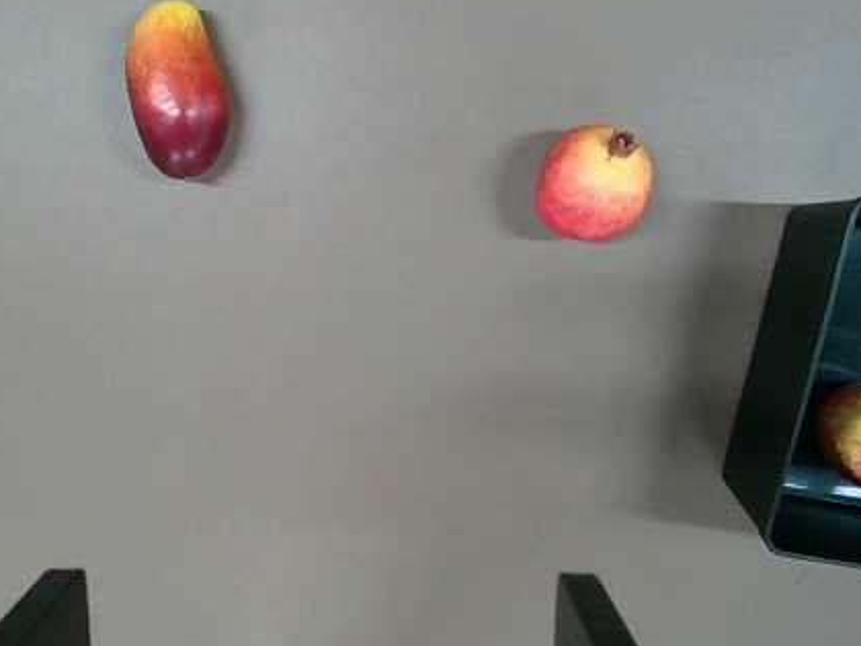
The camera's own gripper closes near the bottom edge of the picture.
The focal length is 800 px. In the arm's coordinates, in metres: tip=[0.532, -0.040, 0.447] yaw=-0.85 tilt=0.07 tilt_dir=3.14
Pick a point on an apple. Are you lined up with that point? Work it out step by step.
Apple: at (595, 177)
Spot straight below the gripper: (386, 312)
Offset right in the picture ≈ 0.140 m
Offset up in the picture ≈ 0.098 m
Picture right, in the arm's axes = (cos(yaw), sin(yaw)) = (cos(-0.85), sin(-0.85)) = (0.660, -0.751)
Picture up, in the arm's axes = (-sin(yaw), cos(yaw)) = (0.751, 0.660)
Move = offset right × picture right + offset up × picture up = 0.140 × (0.660, -0.751) + 0.098 × (0.751, 0.660) = (0.166, -0.040) m
Target = tip + move = (0.532, -0.040) + (0.166, -0.040) = (0.698, -0.080) m
Distance to move = √(0.166² + (-0.040)²) = 0.171 m
Lined up (within 0.02 m)? 0.171 ≥ 0.02, so no
